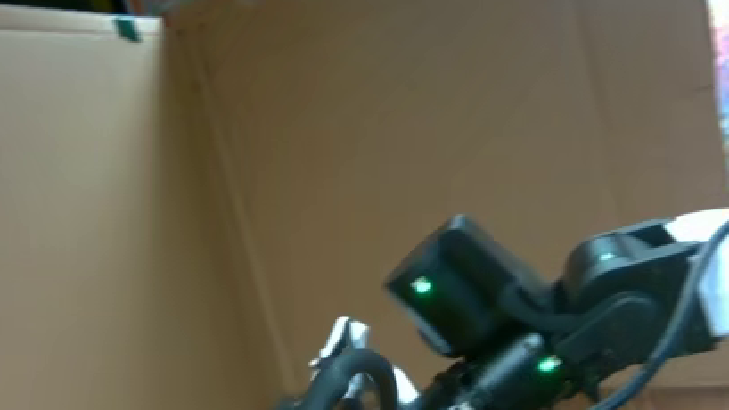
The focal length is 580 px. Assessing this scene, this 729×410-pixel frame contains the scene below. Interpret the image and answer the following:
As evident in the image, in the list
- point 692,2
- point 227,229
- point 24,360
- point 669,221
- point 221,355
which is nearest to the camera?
point 669,221

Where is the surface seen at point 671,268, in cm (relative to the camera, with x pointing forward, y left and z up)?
(31.6, -16.2, -3.4)

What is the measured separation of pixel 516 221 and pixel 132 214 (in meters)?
0.602

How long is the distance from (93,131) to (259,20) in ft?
1.158

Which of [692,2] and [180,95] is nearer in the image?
[692,2]

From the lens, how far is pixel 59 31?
0.824 metres

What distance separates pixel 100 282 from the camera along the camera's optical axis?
0.800 meters

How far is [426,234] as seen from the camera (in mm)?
987

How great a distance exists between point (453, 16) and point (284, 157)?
1.249ft

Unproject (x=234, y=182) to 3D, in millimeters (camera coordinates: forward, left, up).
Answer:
(1111, 254, 43)

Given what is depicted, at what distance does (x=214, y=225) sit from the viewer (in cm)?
107.2

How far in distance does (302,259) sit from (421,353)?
0.916 feet

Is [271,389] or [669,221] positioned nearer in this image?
[669,221]

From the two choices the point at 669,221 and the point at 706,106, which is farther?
the point at 706,106

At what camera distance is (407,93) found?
3.105 feet

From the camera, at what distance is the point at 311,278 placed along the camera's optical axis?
1.094 m

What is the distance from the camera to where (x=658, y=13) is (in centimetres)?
79.6

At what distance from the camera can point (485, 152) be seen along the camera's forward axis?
0.919 meters

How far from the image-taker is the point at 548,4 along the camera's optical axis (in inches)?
33.18

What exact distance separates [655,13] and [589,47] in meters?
0.087

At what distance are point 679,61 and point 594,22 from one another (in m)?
0.122

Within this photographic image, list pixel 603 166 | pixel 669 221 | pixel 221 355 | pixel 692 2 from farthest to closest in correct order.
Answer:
1. pixel 221 355
2. pixel 603 166
3. pixel 692 2
4. pixel 669 221

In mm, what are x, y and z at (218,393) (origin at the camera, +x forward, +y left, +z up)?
(980, 255, -327)
